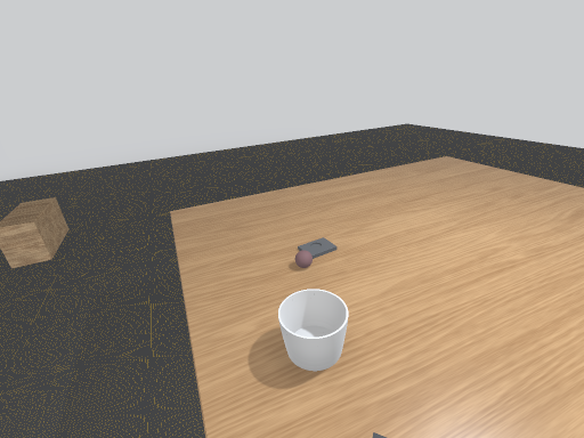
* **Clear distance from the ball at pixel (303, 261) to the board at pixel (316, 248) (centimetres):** 1.2 cm
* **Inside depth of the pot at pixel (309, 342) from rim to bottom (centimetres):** 7.0 cm
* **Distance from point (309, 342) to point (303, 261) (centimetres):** 26.1 cm
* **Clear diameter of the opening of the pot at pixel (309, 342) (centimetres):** 9.8 cm
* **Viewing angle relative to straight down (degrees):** 65°
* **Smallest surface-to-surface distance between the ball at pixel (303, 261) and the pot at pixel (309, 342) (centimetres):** 15.8 cm
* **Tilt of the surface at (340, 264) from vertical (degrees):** 90°
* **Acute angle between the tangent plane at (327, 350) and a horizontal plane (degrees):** 83°
